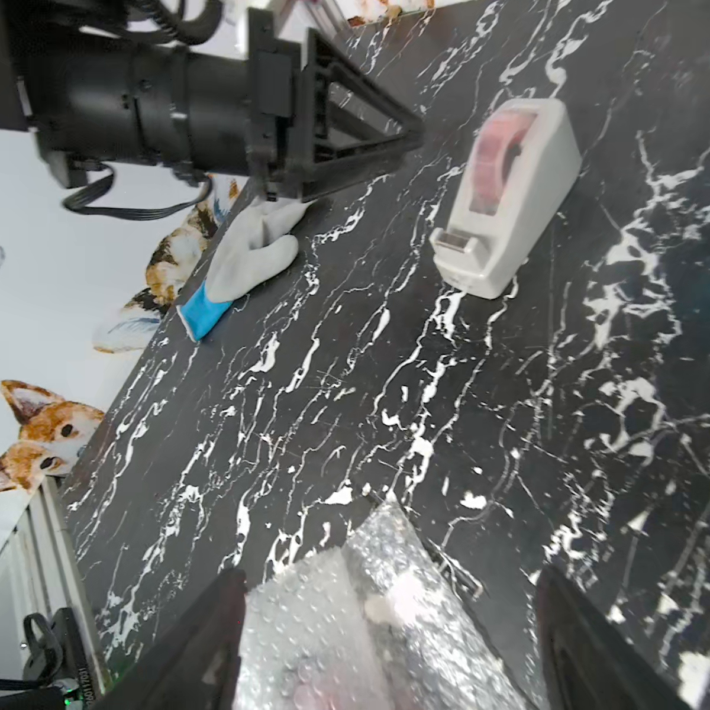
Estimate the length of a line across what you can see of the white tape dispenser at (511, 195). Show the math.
True span ~ 6.6 cm
Opposite edges: (465, 172), (552, 216)
Span in the image = sqrt((552 - 465)**2 + (216 - 172)**2) = 97 px
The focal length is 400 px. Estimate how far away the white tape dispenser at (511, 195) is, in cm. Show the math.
Distance = focal length * true span / span in the image = 400 * 6.6 / 97 = 27.2 cm
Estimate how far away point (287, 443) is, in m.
0.333
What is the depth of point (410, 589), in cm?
23.4
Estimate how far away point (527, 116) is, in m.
0.251
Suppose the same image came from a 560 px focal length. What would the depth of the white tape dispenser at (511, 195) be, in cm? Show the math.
Distance = focal length * true span / span in the image = 560 * 6.6 / 97 = 38.1 cm
